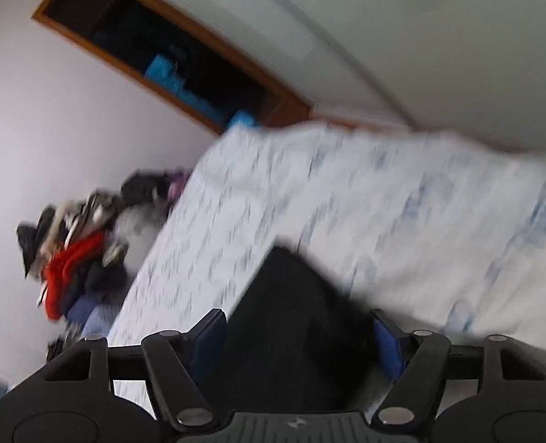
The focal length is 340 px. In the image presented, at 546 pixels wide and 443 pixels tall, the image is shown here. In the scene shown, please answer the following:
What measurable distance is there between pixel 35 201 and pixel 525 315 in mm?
3015

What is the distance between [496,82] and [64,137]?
2.746 m

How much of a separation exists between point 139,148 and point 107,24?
49.29 inches

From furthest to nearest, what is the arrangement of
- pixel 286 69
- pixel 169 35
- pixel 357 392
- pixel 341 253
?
pixel 169 35, pixel 286 69, pixel 341 253, pixel 357 392

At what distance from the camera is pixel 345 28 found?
0.611m

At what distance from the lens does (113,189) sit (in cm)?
250.0

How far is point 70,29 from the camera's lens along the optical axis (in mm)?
2072

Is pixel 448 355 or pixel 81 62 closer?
pixel 448 355

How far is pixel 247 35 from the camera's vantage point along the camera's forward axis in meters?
1.123

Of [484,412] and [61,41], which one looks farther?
[61,41]

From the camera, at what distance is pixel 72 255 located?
1914 millimetres

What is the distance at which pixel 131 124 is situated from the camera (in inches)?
95.56

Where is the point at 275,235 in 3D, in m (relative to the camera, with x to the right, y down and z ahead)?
(0.002, 0.011, 0.264)

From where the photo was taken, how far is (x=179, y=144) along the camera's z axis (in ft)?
8.525

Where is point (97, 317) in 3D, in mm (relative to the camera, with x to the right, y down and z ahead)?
(-680, 356, 1143)

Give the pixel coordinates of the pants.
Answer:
(296, 323)

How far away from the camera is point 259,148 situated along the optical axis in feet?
1.310

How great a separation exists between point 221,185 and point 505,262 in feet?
1.284
